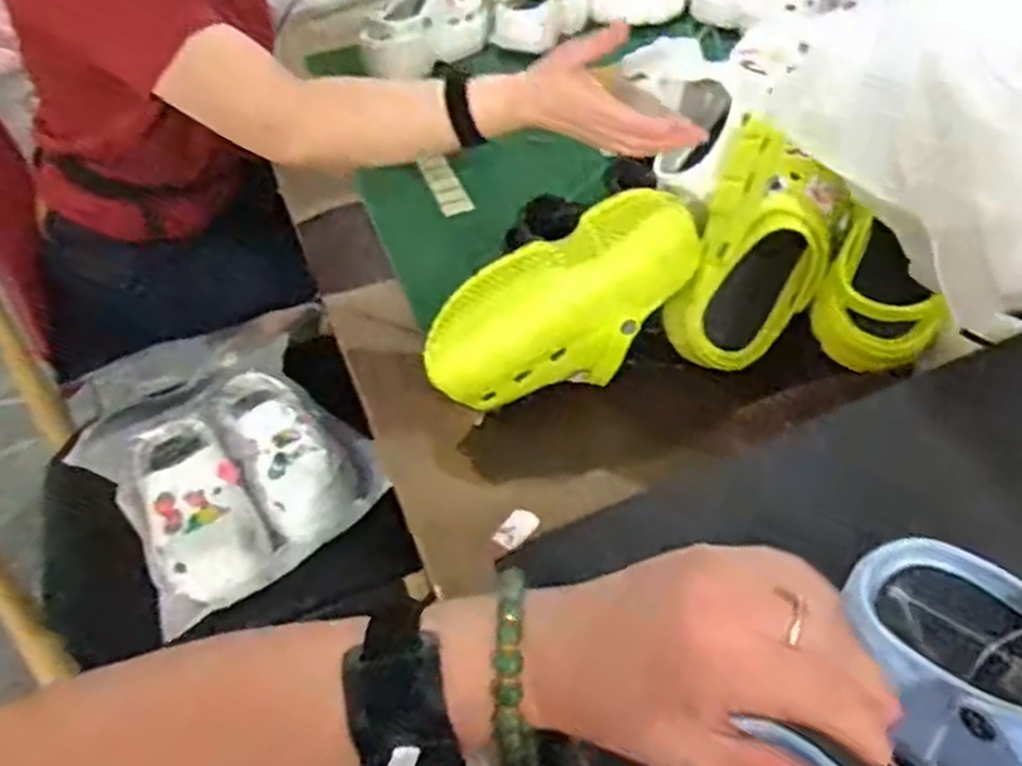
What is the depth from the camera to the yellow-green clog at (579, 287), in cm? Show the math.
Edge pixels: (428, 381), (698, 230)
True size across the view ≈ 28.6 cm
Apparent size = √((698 − 428)² + (381 − 230)²) = 309 px
Focal length ≈ 850 px
Depth = focal length × true size / apparent size = 850 × 28.6 / 309 = 78.7 cm
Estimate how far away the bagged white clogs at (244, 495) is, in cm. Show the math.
Edge pixels: (60, 460), (318, 318)
True size across the view ≈ 35.8 cm
Apparent size = √((318 − 60)² + (460 − 318)²) = 294 px
Depth = focal length × true size / apparent size = 850 × 35.8 / 294 = 103.5 cm
